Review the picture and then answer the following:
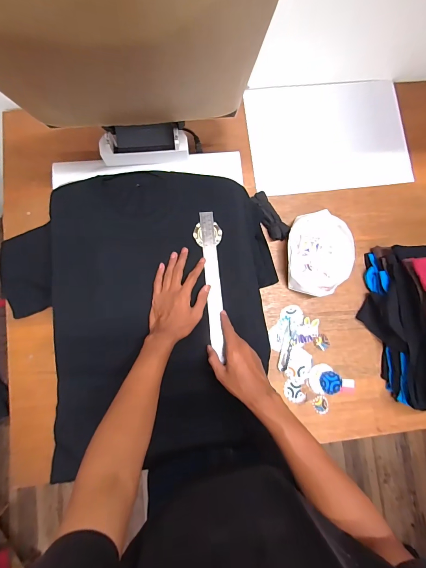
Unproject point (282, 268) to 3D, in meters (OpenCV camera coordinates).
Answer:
(0.172, -0.039, 0.728)

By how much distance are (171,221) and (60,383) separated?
41.9 cm

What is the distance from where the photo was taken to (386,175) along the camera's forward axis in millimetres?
797

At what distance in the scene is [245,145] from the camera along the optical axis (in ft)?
2.48

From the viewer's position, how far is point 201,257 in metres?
0.61

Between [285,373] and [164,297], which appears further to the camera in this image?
[285,373]

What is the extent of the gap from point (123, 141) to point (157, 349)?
47.4cm

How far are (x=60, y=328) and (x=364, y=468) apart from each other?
1.61 metres

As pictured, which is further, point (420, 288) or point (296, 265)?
point (296, 265)

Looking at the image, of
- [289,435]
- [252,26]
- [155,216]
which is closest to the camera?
[252,26]

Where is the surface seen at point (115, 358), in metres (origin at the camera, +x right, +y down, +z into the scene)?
(-0.223, 0.169, 0.667)

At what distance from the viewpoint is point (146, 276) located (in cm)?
70.0

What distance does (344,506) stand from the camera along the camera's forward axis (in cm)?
39.5

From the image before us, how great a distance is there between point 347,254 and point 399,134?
0.37 m

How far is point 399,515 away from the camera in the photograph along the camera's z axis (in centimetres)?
142.8

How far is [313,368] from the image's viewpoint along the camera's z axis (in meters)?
0.71

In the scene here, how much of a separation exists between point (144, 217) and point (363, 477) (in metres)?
1.65

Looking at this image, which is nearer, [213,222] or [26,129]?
[213,222]

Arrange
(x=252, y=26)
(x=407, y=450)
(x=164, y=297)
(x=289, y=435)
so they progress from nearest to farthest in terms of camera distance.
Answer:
(x=252, y=26)
(x=289, y=435)
(x=164, y=297)
(x=407, y=450)

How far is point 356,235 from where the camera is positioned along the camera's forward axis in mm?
740

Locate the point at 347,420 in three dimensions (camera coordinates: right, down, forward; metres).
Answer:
(0.321, 0.327, 0.700)

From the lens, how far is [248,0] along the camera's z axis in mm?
326

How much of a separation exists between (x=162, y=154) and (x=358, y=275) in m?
0.55
